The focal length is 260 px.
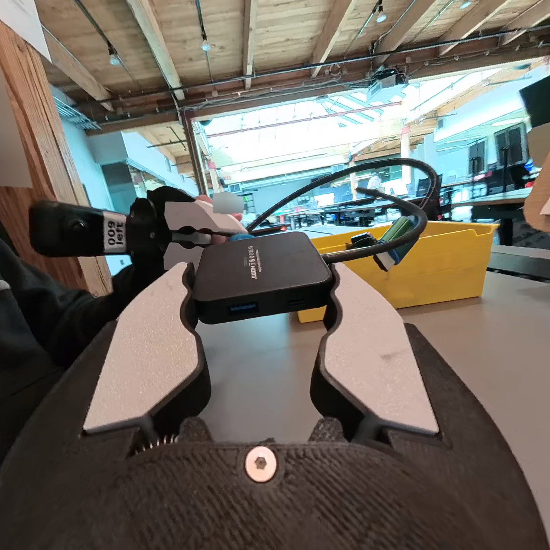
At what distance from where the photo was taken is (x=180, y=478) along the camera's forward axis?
46 millimetres

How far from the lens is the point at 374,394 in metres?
0.067

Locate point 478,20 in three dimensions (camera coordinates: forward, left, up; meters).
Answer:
(4.393, -3.159, 3.975)

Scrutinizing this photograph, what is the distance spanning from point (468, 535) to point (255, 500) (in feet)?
0.112

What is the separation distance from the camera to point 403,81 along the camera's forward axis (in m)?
4.632

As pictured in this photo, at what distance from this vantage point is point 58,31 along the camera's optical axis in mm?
3067

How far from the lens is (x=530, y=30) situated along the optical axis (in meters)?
4.664

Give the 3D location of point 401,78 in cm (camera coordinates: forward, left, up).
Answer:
(463.5, -211.6, 330.0)

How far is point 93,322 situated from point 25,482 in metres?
0.386

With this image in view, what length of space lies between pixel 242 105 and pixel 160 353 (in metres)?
5.747

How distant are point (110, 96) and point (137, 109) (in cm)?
42.1

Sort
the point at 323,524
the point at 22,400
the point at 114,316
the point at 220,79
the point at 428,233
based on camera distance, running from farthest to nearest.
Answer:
1. the point at 220,79
2. the point at 428,233
3. the point at 114,316
4. the point at 22,400
5. the point at 323,524

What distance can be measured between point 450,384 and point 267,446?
0.052m

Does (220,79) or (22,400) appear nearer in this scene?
(22,400)

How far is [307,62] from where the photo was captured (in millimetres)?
4872

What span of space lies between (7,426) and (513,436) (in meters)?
0.392

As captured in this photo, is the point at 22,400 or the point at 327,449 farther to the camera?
the point at 22,400

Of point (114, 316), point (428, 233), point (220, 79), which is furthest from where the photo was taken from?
point (220, 79)

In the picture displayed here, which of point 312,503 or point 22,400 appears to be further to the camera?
point 22,400

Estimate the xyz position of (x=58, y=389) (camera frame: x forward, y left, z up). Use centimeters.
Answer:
(6.4, 5.6, -2.9)

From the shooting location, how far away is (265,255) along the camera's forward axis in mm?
131

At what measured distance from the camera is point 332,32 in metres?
3.854

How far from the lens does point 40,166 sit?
0.677 m
